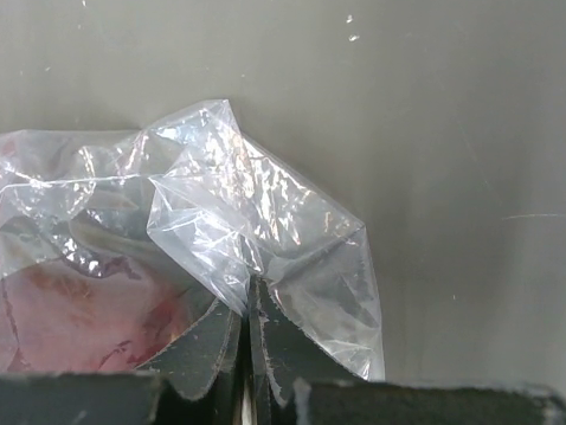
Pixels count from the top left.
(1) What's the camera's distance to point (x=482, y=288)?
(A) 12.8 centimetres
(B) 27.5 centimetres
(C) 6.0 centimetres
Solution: A
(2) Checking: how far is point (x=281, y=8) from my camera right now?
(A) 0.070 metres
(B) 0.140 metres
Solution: B
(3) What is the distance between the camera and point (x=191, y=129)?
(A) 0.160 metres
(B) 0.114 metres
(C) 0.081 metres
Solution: A
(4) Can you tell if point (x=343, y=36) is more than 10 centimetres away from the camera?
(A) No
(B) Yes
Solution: B
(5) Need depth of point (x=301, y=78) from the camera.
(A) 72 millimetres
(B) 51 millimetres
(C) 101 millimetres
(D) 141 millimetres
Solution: D
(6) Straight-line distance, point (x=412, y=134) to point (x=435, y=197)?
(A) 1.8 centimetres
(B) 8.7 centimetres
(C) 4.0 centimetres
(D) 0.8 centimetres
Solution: A
